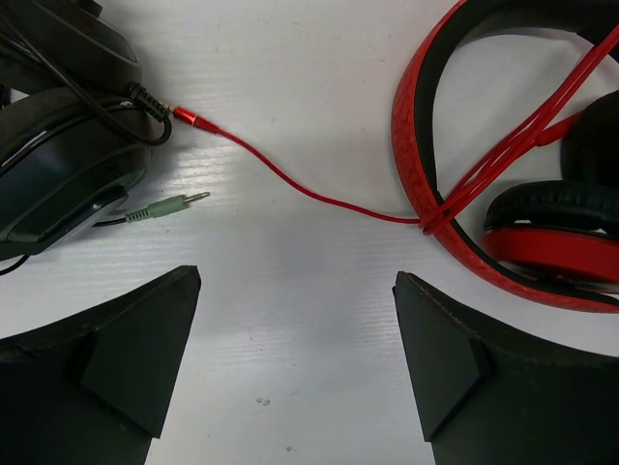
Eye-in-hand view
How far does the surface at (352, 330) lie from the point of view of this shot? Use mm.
Looking through the camera, the surface at (352, 330) is about 252mm away.

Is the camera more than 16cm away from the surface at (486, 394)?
no

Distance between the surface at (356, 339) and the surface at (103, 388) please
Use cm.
In the real scene, the surface at (356, 339) and the surface at (103, 388) are separated by 18.9cm, point to point.

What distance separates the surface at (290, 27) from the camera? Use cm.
From the lens, the surface at (290, 27) is about 21.7cm away.

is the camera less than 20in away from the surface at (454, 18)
yes

